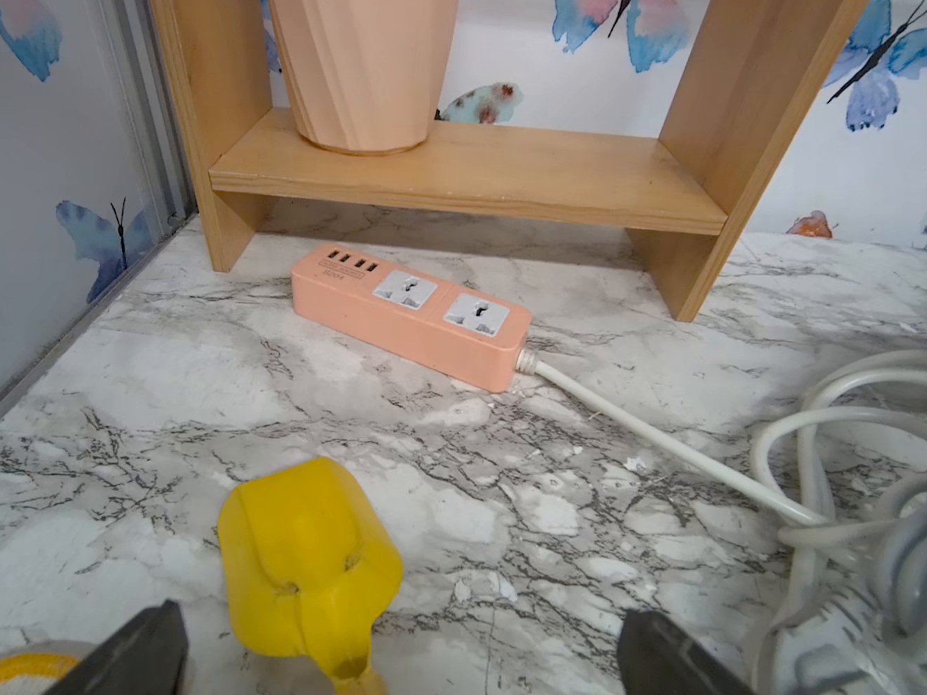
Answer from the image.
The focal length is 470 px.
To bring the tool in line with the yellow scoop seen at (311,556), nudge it left.
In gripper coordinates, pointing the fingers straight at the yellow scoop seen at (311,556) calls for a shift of 3.3 cm to the left and 5.4 cm down.
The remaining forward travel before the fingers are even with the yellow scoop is 6.7 cm.
